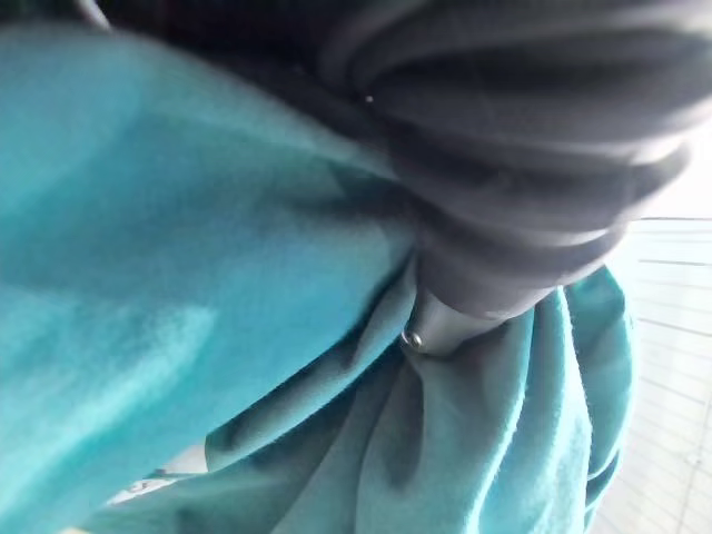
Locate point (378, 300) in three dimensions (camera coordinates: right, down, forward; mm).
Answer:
(4, 5, 77)

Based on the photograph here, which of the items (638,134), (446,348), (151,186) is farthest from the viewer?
(446,348)

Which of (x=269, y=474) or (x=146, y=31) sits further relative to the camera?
(x=269, y=474)

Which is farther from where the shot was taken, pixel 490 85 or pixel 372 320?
pixel 372 320

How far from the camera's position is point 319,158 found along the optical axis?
0.218 ft

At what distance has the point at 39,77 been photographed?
39 mm

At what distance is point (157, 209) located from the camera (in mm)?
64

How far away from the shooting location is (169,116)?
0.189 ft

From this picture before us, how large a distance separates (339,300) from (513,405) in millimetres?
44

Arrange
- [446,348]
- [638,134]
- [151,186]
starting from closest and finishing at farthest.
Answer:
[638,134] → [151,186] → [446,348]

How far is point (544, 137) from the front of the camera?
5.2 cm

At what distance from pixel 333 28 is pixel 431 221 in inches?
1.54

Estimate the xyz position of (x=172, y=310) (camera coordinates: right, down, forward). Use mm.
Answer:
(-34, 6, 60)

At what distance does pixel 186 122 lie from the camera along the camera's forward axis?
5.9cm

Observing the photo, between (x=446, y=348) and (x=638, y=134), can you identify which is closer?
(x=638, y=134)

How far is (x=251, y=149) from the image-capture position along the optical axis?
62 millimetres

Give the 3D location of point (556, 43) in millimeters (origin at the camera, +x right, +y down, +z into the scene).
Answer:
(24, -28, 41)

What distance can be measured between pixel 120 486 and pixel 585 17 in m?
0.097

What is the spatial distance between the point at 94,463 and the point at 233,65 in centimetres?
7.7

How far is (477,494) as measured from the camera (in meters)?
0.070

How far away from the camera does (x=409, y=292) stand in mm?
80

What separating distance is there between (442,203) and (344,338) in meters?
0.035

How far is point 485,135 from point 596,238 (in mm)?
25
